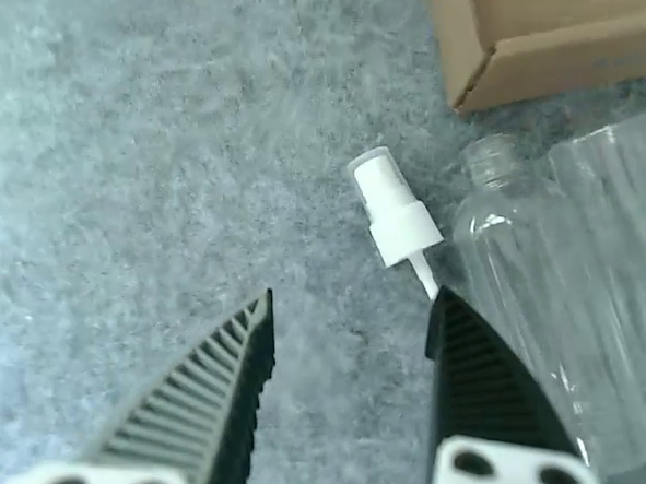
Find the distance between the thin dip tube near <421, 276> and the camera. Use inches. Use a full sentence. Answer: Measured from the camera, the thin dip tube near <421, 276> is 7.3 in away.
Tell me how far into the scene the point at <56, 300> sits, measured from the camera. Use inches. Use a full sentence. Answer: The estimated depth of the point at <56, 300> from the camera is 9.0 in.
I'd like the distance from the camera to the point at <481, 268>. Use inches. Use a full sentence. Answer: The point at <481, 268> has a depth from the camera of 7.7 in.
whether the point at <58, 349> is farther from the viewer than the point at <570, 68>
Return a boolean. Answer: True
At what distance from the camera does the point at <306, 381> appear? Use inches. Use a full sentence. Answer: The point at <306, 381> lies at roughly 8.0 in from the camera.
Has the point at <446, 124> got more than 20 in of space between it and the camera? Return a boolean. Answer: False
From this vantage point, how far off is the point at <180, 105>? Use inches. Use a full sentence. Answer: The range from the camera to the point at <180, 105> is 9.0 in.
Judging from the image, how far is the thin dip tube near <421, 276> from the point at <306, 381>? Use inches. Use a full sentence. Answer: The straight-line distance between the thin dip tube near <421, 276> and the point at <306, 381> is 2.6 in.
